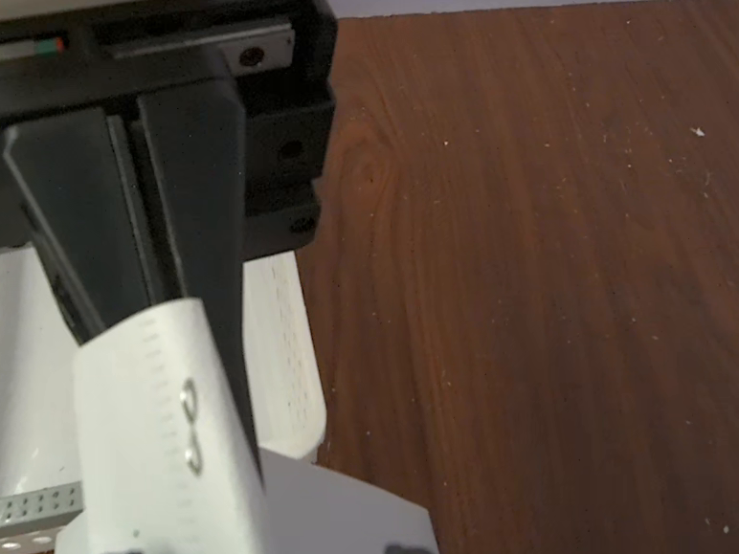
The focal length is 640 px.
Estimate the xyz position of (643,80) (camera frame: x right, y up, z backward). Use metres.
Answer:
(0.203, 0.144, -0.539)

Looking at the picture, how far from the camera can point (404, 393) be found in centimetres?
38.0

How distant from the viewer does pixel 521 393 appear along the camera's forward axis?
38.4cm

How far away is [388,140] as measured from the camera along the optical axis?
19.58 inches

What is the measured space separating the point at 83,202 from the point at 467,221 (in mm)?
368

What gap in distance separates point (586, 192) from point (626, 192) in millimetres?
25

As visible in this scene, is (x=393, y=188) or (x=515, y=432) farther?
(x=393, y=188)

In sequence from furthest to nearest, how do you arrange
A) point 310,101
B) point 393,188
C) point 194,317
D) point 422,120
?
point 422,120, point 393,188, point 310,101, point 194,317

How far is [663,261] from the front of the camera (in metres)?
0.441

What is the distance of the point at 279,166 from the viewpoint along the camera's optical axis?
0.521 ft

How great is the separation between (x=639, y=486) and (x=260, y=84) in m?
0.296

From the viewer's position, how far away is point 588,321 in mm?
412

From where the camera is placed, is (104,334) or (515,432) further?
(515,432)

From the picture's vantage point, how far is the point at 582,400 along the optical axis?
1.261 feet

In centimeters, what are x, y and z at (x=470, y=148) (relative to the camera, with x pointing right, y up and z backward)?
(7.0, 9.0, -49.4)

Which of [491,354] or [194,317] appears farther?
[491,354]

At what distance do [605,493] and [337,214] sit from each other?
217 mm

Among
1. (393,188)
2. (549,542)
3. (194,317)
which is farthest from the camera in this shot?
(393,188)

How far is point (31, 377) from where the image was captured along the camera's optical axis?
0.366 metres

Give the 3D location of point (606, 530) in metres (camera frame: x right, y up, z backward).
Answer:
(0.107, -0.111, -0.346)

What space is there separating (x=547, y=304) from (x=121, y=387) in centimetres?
35.0

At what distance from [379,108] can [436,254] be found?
0.469ft

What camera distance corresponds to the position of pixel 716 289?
1.411 feet
